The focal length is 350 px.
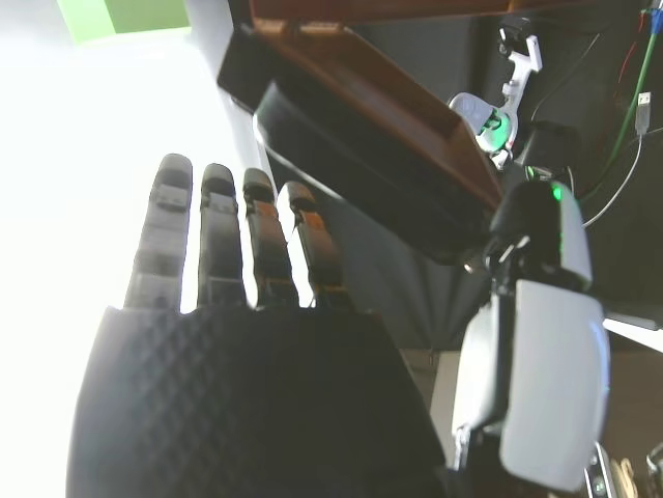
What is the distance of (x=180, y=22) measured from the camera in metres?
0.233
